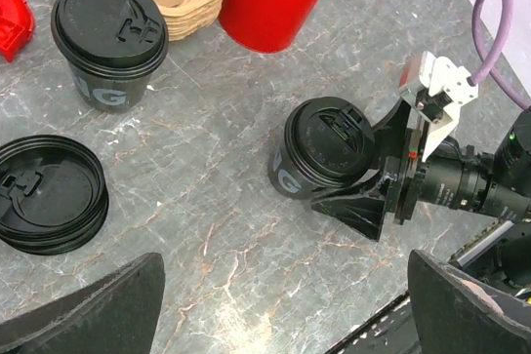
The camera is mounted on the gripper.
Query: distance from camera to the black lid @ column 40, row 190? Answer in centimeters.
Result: Roughly 33.8 centimetres from the viewpoint.
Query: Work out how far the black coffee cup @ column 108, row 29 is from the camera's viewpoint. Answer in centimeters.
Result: The camera is 33.5 centimetres from the black coffee cup @ column 108, row 29.
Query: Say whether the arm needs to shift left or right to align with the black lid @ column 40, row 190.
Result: For the black lid @ column 40, row 190, it's left.
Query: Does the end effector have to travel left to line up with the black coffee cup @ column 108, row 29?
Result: Yes
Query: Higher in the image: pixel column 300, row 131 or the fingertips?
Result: In the image, pixel column 300, row 131 appears higher than the fingertips.
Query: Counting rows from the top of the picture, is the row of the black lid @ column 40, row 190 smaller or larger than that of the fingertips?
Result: The row number is smaller for the black lid @ column 40, row 190.
